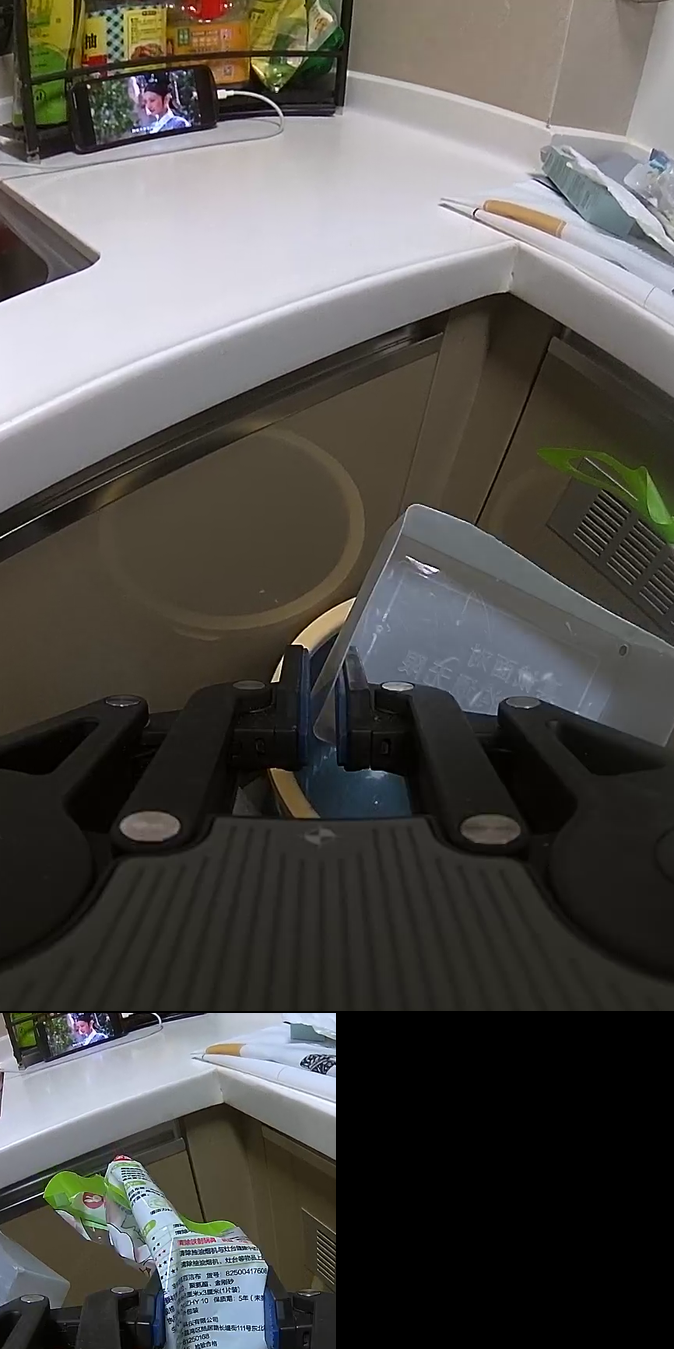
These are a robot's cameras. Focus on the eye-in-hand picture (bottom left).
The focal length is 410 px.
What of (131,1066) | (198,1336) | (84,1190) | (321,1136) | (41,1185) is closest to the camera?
(198,1336)

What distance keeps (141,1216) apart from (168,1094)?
0.931ft

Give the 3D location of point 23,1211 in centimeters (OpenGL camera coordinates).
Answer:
(-15.2, -3.2, -41.3)

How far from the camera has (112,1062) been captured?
584mm

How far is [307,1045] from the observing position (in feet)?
1.21

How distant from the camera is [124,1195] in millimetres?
168

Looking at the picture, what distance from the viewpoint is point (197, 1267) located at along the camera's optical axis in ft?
0.39

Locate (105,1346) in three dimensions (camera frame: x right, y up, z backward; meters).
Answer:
(-0.012, -0.031, -0.074)

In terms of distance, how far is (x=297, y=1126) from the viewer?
0.32 meters

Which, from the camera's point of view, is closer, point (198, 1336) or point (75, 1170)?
point (198, 1336)

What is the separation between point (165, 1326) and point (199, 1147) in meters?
0.36

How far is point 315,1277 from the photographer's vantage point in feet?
1.41

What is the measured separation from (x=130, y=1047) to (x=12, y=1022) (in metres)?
0.26

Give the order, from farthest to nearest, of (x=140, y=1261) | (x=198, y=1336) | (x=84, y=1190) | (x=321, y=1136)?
(x=321, y=1136) > (x=84, y=1190) > (x=140, y=1261) > (x=198, y=1336)

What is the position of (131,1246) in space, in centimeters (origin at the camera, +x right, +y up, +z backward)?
(-1.5, -2.5, -15.9)

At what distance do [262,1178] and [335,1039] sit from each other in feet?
0.57

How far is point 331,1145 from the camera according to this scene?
285 mm

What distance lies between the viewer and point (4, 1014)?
69.8 centimetres

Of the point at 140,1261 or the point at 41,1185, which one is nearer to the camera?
the point at 140,1261

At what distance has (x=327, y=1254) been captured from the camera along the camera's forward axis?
390mm

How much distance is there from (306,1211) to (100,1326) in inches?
13.83

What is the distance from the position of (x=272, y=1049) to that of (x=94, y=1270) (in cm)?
31.0

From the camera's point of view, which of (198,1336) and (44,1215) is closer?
(198,1336)
